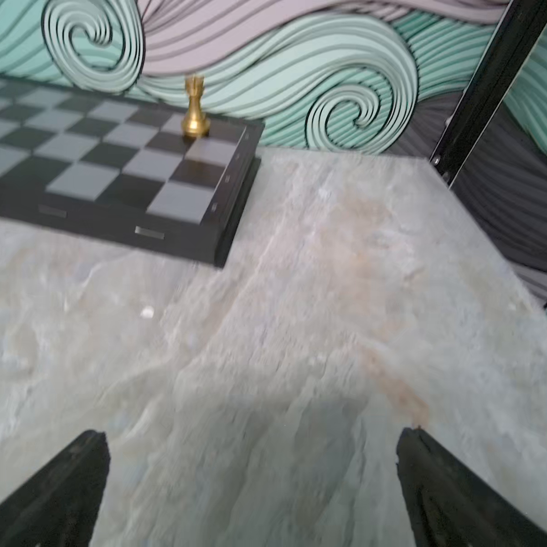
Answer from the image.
Input: Vertically, in the gripper's view, how far is the chessboard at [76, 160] from the jaws' center line, in m? Answer in JSON. Positive means up.
Output: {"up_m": 0.049}
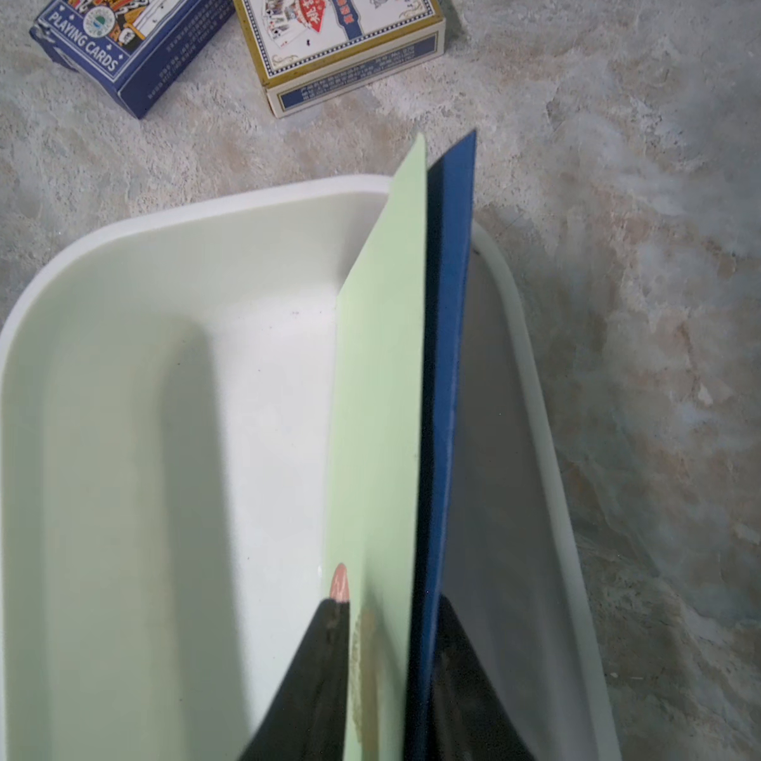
Input: Vertically, in the gripper's view, how far is the box at [323, 45] from the jaws' center line, in m? Answer in JSON. Count up as positive.
Output: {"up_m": 0.127}
